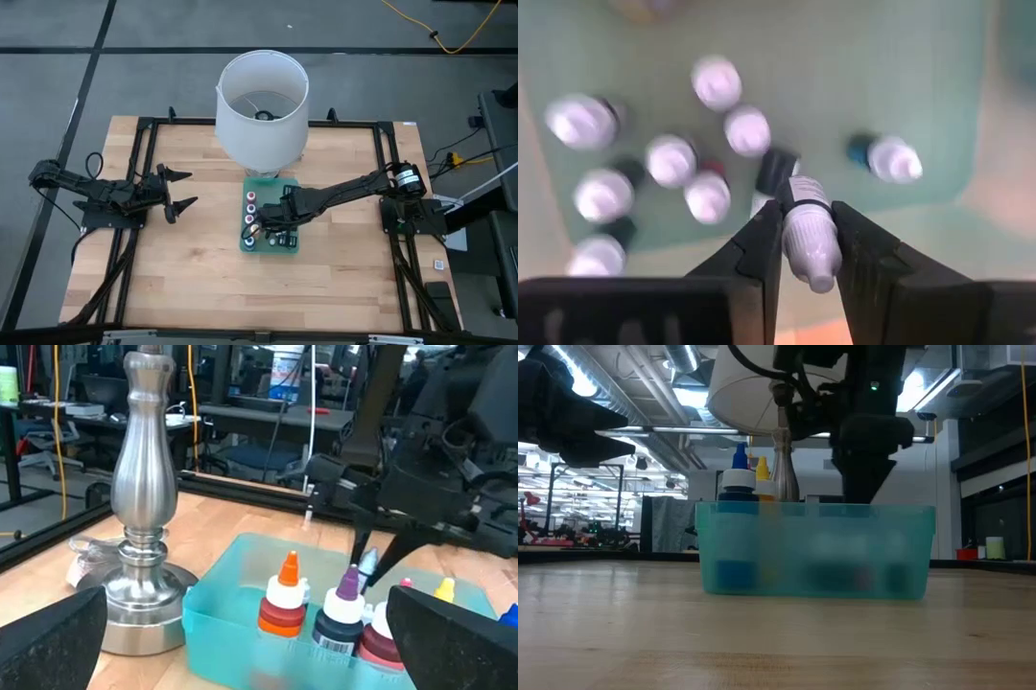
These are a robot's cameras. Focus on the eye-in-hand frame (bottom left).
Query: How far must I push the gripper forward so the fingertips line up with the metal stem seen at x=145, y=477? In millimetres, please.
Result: 219 mm.
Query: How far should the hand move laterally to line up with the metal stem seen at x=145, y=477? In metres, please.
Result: Left by 0.068 m.
